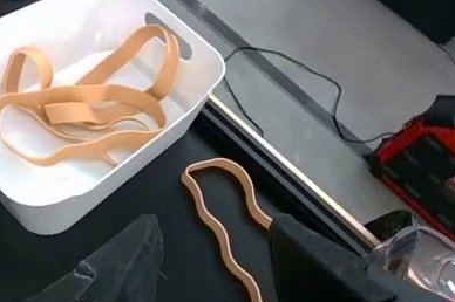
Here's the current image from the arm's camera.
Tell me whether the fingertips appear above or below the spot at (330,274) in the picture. The fingertips appear above the spot at (330,274) in the picture.
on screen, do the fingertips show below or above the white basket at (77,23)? In the frame, the fingertips are below the white basket at (77,23).
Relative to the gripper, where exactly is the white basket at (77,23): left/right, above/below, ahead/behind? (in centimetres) Looks like 10.0cm left, 5.9cm up and 24.6cm forward.
